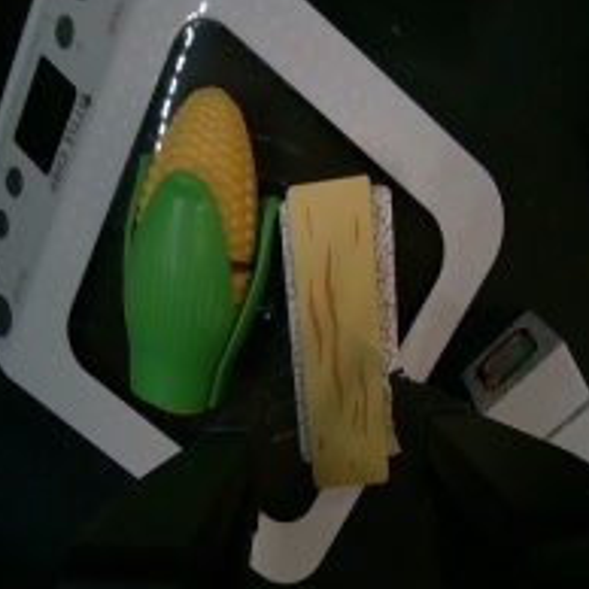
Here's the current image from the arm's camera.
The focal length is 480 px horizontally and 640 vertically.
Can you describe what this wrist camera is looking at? A toy corn cob in its husk and a flat, streaked strip on a speckled base lie on a dark panel with a pale frame, which looks like part of a toy kitchen appliance with buttons. Dark gripper fingers reach in from the bottom of the view. Another pale object with a small picture on it sits off to the right.
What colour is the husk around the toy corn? The husk is bright green.
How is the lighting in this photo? Dim, with dark surroundings
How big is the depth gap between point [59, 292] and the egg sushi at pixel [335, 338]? 4 cm
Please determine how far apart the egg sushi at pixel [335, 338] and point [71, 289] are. 10 cm
